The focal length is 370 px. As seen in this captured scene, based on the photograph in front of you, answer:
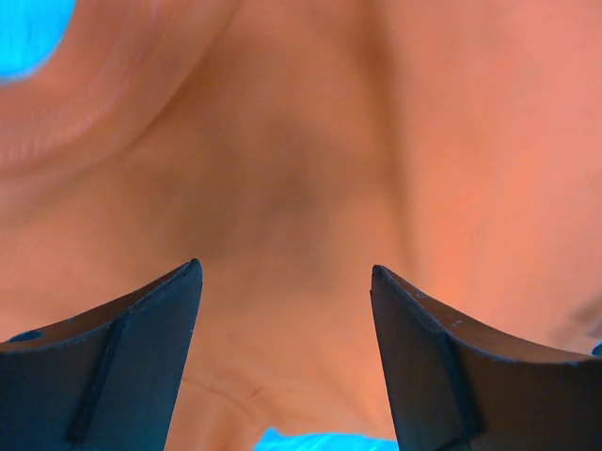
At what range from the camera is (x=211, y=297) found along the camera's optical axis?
200mm

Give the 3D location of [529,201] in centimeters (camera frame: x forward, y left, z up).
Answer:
(25.9, -16.3, 1.9)

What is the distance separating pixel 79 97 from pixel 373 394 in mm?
294

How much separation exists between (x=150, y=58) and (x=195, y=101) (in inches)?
0.86

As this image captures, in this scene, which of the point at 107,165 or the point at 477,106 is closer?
the point at 107,165

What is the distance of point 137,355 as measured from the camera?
9.2 centimetres

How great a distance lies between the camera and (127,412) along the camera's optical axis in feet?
0.29

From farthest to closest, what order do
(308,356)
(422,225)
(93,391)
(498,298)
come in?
(498,298) > (308,356) > (422,225) > (93,391)

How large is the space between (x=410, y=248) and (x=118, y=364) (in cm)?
19.3

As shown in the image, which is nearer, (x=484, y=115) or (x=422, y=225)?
(x=484, y=115)

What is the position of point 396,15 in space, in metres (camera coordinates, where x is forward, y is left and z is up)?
(0.162, -0.043, 0.095)

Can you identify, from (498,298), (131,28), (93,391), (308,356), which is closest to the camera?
(93,391)

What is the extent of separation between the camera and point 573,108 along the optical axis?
0.23 m

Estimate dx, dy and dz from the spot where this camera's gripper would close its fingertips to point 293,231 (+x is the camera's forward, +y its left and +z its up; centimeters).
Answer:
(5.0, -0.2, 1.6)

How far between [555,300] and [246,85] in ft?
1.15

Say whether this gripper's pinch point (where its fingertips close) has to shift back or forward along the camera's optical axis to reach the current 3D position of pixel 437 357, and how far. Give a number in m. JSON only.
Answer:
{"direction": "back", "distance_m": 0.071}

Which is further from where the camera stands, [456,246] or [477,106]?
[456,246]

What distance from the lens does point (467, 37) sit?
180 millimetres

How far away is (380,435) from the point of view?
1.146ft

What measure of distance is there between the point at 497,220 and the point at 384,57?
151mm

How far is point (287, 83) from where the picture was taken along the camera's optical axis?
0.525ft

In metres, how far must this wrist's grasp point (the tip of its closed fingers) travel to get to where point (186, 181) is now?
0.06

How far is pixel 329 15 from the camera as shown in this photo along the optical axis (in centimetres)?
15.3

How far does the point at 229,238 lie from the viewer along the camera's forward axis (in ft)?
0.61

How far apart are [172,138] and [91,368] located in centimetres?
10.5

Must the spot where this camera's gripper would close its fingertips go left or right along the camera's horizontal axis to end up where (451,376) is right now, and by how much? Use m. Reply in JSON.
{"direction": "right", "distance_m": 0.035}

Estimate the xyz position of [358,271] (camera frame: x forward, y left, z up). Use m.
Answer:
(0.231, -0.037, -0.027)
